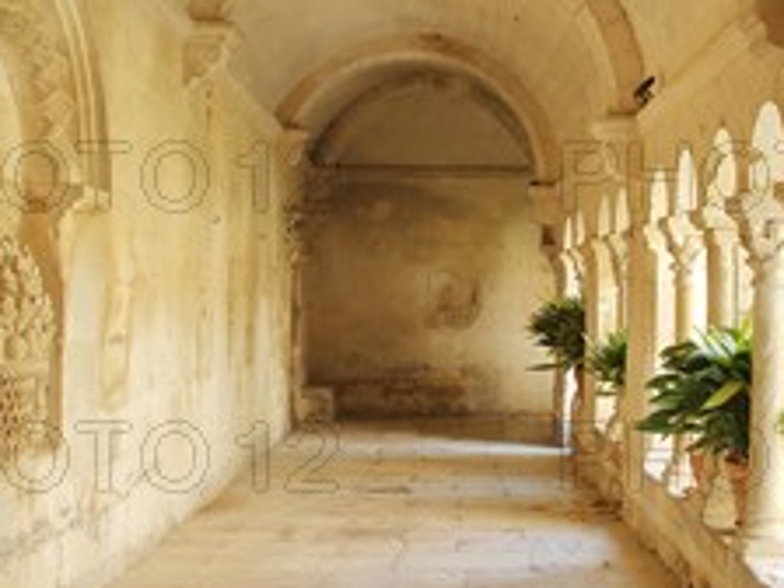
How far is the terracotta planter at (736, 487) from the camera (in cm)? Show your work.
Endpoints: (736, 459), (736, 526)
True span ~ 31.2 cm
Apparent span = 526 - 459 = 67 px
Focal length ~ 1320 px
Distance from the camera = focal length * true span / apparent span = 1320 * 31.2 / 67 = 614.7 cm
